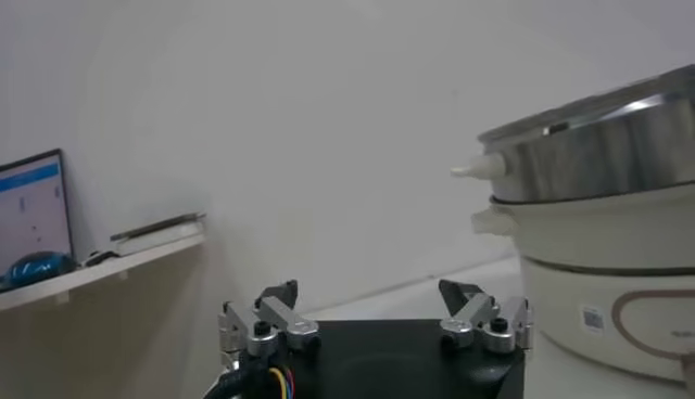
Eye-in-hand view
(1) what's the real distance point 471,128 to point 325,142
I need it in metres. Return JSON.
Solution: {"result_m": 0.272}
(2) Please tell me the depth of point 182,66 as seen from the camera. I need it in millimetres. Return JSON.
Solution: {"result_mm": 700}
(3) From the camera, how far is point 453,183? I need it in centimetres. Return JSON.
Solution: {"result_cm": 66.5}
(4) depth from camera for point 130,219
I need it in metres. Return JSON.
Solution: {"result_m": 0.735}
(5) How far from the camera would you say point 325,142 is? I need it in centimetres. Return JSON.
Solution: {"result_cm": 68.2}
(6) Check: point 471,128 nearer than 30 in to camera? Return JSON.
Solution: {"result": true}
